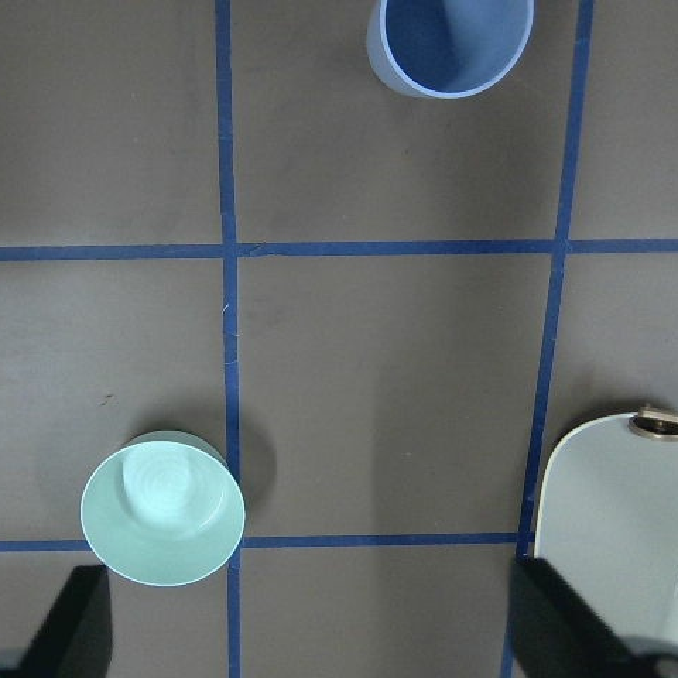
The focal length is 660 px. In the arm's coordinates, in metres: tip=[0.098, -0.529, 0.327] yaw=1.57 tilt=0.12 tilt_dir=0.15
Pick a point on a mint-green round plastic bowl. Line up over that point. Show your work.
Mint-green round plastic bowl: pixel (163, 510)
Where the gripper would land: (268, 322)
Error right in the picture: about -0.086 m
Error up in the picture: about -0.152 m
Picture right, in the arm's axes = (cos(yaw), sin(yaw)) = (cos(1.57), sin(1.57)) = (0.001, 1.000)
Picture up, in the arm's axes = (-sin(yaw), cos(yaw)) = (-1.000, 0.001)
Move = error right * picture right + error up * picture up = -0.086 * (0.001, 1.000) + (-0.152) * (-1.000, 0.001) = (0.152, -0.086) m
New position = tip + move = (0.098, -0.529) + (0.152, -0.086) = (0.250, -0.615) m
Length of the move = sqrt(0.152^2 + (-0.086)^2) = 0.175 m
Lined up already (within 0.02 m)? 0.175 >= 0.02, so no
